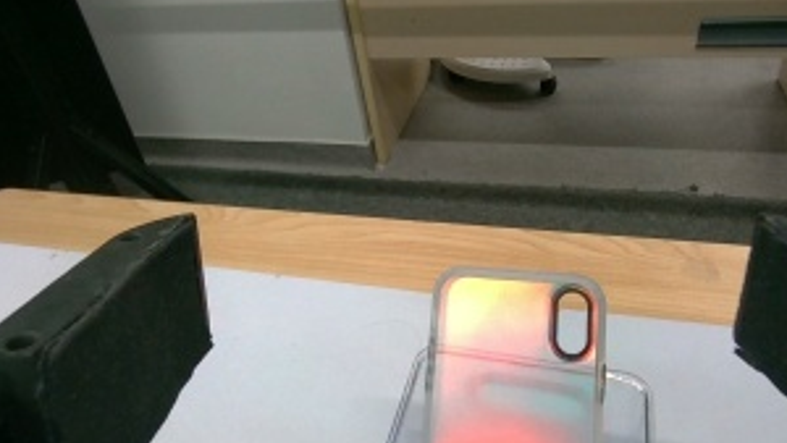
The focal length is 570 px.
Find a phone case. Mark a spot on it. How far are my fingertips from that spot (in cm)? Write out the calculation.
Where the fingertips would meet: pixel (463, 231), depth ≈ 11.2 cm
Phone case: pixel (515, 384), depth ≈ 24.2 cm
Forward = object depth − fingertip depth = 24.2 − 11.2 = 13.0 cm
Right of the fingertips ≈ 3.3 cm
Down from the fingertips ≈ 7.2 cm
Distance = √(forward² + right² + down²) = √(13.0² + 3.3² + 7.2²) = 15.2 cm
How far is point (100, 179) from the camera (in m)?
1.569
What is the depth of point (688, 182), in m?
1.463
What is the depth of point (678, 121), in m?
1.689
